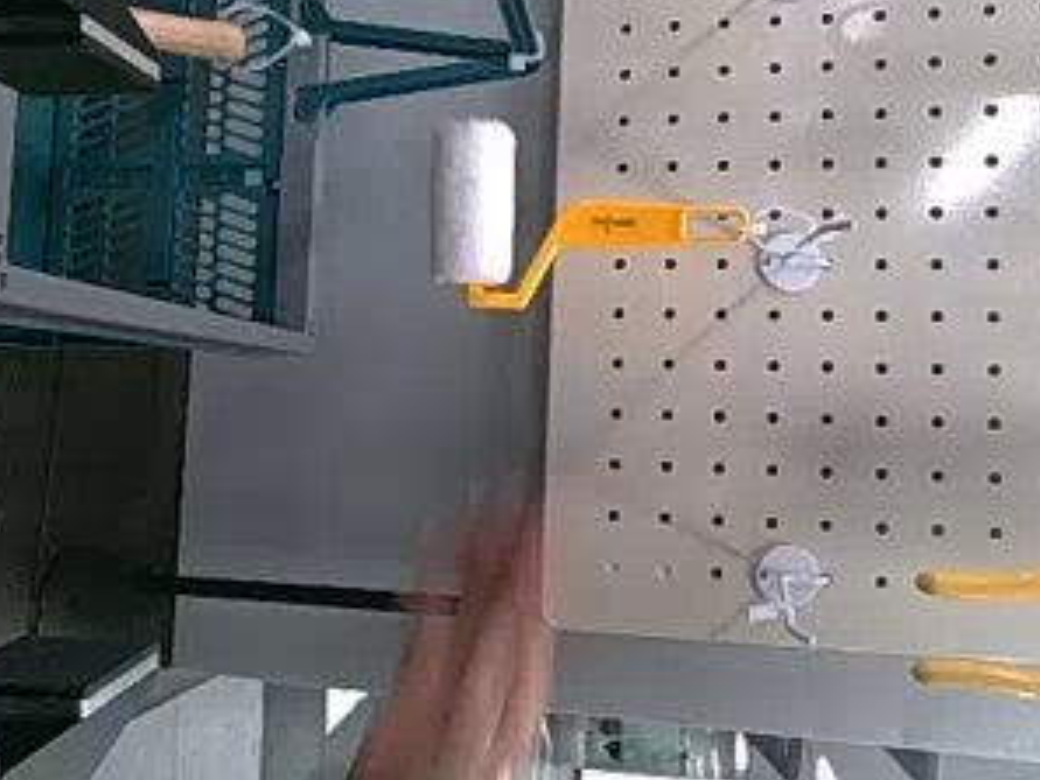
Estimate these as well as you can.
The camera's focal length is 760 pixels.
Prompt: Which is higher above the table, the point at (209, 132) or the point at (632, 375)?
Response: It's the point at (209, 132).

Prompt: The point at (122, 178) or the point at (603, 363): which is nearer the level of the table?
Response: The point at (603, 363) is lower.

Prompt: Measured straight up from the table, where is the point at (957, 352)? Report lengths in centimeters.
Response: It's 3 cm up.

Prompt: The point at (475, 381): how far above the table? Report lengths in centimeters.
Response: It's 0 cm up.

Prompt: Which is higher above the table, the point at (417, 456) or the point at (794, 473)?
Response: The point at (794, 473) is higher.

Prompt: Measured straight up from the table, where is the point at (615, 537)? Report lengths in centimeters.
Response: Its height is 3 cm.

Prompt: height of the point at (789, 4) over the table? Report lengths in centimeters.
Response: It's 3 cm up.

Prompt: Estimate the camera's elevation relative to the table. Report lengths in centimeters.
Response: It's 47 cm up.

